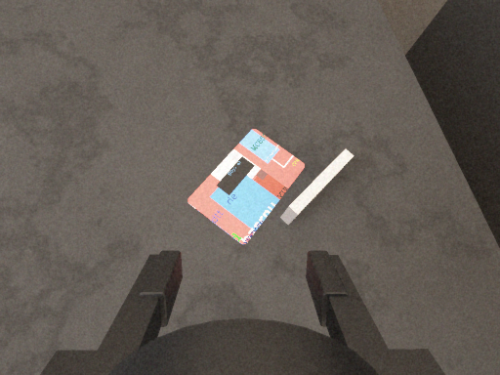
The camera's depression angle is 65 degrees.
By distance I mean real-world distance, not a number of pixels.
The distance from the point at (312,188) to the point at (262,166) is 5 cm.
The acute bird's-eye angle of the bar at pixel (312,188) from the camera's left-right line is 47 degrees.
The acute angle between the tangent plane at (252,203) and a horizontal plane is 0 degrees.
